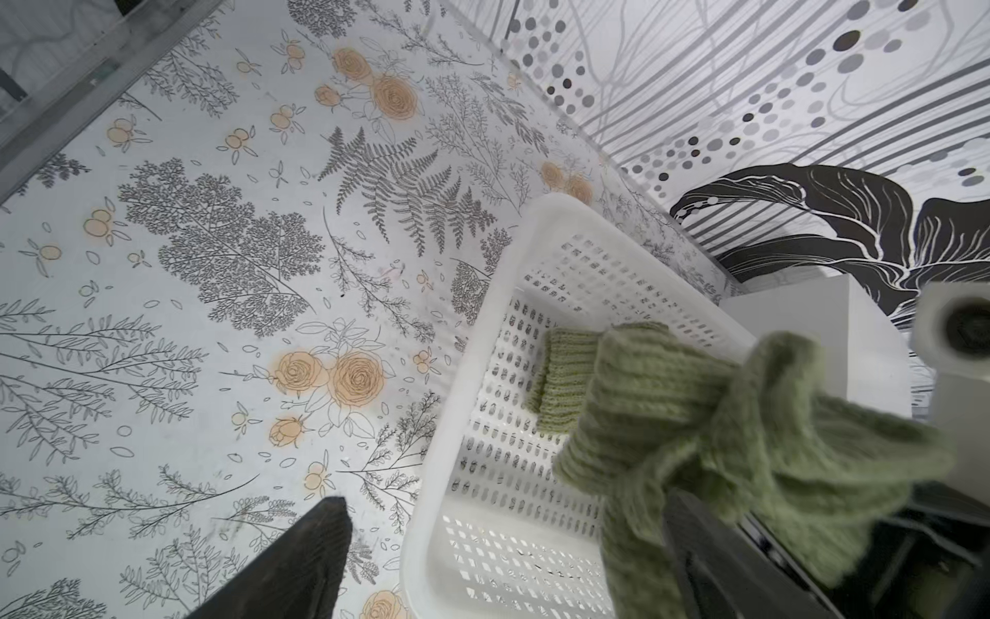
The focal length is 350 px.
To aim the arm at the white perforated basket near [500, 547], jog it 0.0 inches left and 8.8 inches down.
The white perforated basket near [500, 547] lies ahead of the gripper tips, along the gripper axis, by 4.9 inches.
